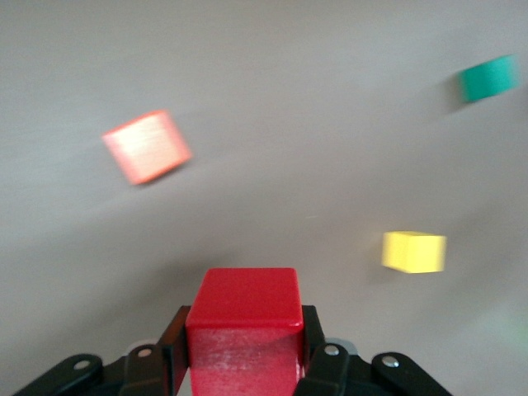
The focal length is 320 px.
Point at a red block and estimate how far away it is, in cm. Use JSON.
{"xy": [244, 325], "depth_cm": 13.5}
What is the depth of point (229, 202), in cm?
36.3
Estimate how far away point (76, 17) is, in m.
0.294
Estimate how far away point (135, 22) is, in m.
0.314
